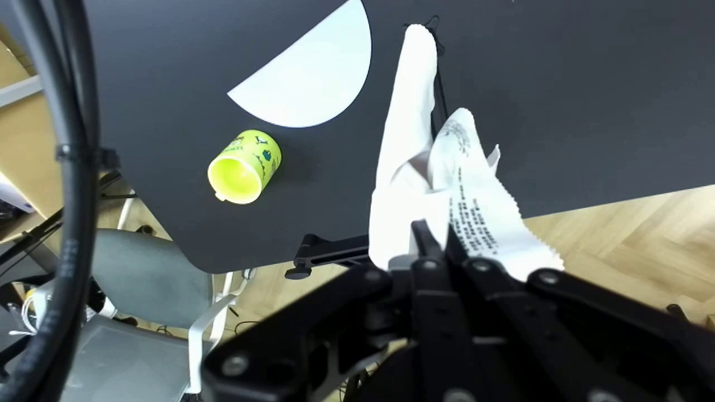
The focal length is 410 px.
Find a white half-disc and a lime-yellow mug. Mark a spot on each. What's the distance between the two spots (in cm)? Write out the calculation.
White half-disc: at (313, 73), depth ≈ 60.8 cm
Lime-yellow mug: at (246, 165), depth ≈ 61.7 cm
Difference across the image ≈ 17.0 cm
Depth difference = 61.7 − 60.8 = 0.9 cm
Straight-line distance = √(difference across the image² + depth difference²) = √(17.0² + 0.9²) = 17.0 cm
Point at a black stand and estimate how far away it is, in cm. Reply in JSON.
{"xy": [335, 252], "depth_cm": 55.1}
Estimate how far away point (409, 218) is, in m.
0.163
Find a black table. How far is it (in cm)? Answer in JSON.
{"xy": [576, 106], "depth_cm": 57.0}
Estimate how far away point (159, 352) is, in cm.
161.8
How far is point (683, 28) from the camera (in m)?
0.494
